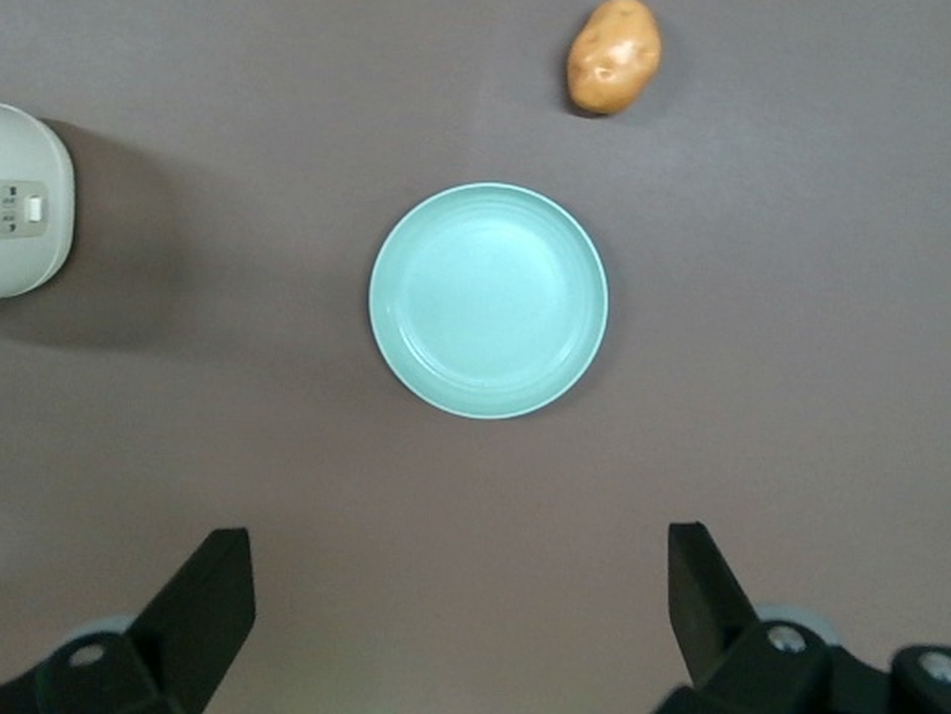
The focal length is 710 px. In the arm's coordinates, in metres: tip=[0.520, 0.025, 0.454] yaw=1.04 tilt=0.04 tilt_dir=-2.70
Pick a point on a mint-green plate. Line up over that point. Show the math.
Mint-green plate: pixel (490, 298)
Where the gripper would land: (521, 284)
Gap right in the picture: about -0.027 m
Gap up in the picture: about -0.011 m
Picture right, in the arm's axes = (cos(yaw), sin(yaw)) = (cos(1.04), sin(1.04)) = (0.506, 0.862)
Picture up, in the arm's axes = (-sin(yaw), cos(yaw)) = (-0.862, 0.506)
Move = gap right * picture right + gap up * picture up = -0.027 * (0.506, 0.862) + (-0.011) * (-0.862, 0.506) = (-0.004, -0.029) m
Target = tip + move = (0.520, 0.025) + (-0.004, -0.029) = (0.516, -0.004) m
Distance to move = sqrt((-0.004)^2 + (-0.029)^2) = 0.029 m
Lined up already (within 0.02 m)? 0.029 >= 0.02, so no
